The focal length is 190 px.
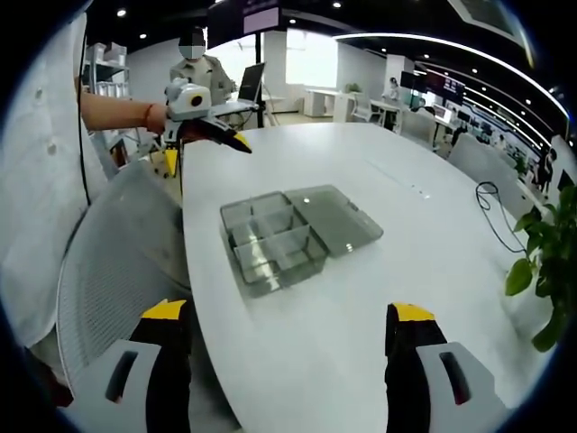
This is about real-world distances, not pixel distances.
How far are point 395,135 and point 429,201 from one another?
0.73 m

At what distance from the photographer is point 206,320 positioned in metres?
0.21

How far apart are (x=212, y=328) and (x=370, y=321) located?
0.20 meters

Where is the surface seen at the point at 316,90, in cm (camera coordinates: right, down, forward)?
(69.5, -327.7, 397.4)

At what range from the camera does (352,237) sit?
29.4 cm

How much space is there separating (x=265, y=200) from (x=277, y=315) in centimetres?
19.6

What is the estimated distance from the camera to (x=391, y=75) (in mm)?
3619

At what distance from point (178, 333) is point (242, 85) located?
126.0 centimetres

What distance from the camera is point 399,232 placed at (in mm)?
335

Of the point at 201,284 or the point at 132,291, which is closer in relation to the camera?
the point at 132,291

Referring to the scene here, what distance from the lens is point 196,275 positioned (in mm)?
258

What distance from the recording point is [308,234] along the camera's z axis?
280 mm

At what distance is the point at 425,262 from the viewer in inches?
10.88

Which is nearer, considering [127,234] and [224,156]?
[127,234]

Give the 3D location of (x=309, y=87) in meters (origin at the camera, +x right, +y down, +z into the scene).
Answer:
(0.544, -3.573, 4.184)

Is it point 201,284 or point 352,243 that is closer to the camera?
point 201,284

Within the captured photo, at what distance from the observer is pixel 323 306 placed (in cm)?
23.1

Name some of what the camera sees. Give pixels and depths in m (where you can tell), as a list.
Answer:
- box (279, 239): 0.263 m
- mesh chair (117, 262)
